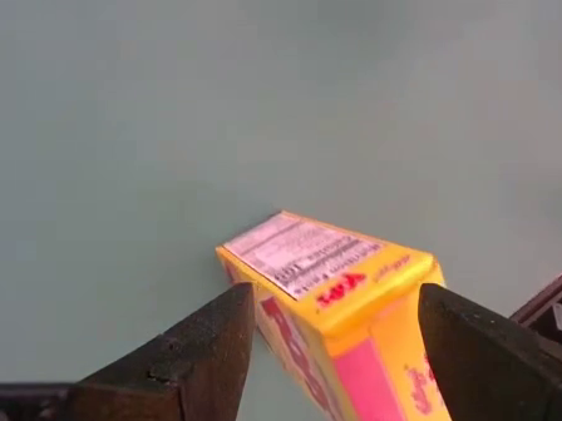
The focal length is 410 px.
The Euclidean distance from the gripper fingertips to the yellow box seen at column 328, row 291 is 1.4 centimetres.
